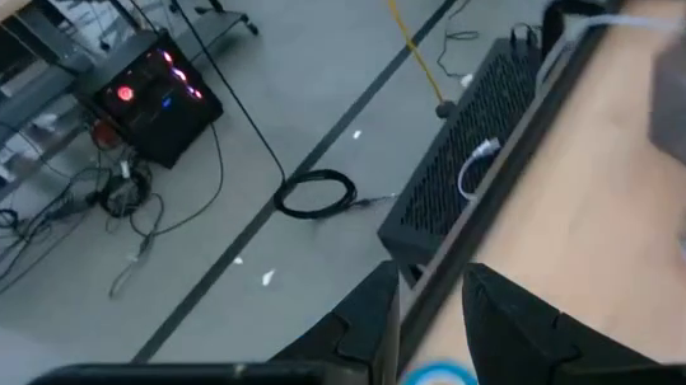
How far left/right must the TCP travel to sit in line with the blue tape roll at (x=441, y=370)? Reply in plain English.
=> Measured sideways from the fingers, the position of the blue tape roll at (x=441, y=370) is 2.6 centimeters to the right.
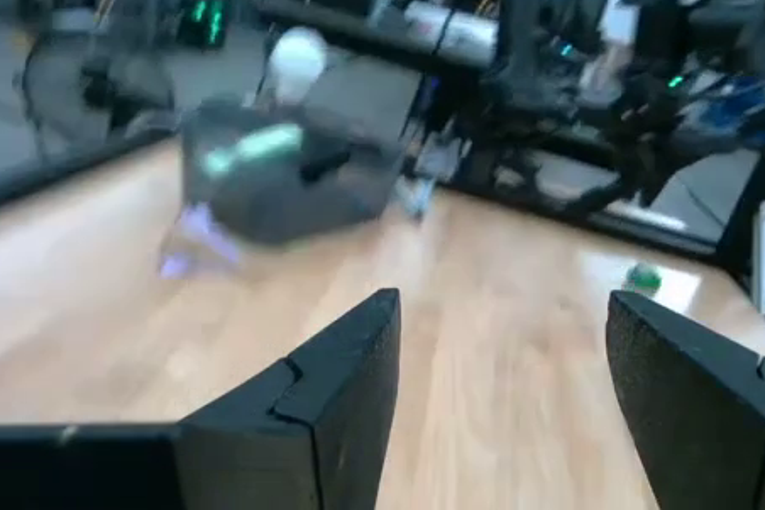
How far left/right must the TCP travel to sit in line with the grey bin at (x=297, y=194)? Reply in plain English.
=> Measured sideways from the fingers, the position of the grey bin at (x=297, y=194) is 14.1 centimeters to the left.
